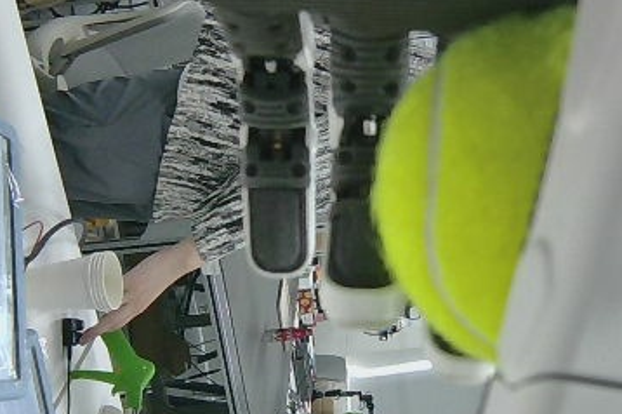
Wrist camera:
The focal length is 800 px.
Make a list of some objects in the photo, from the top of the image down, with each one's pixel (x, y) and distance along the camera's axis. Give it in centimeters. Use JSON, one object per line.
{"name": "white paper cup", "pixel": [92, 282], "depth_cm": 104.3}
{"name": "green clamp", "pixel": [131, 374], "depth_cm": 123.2}

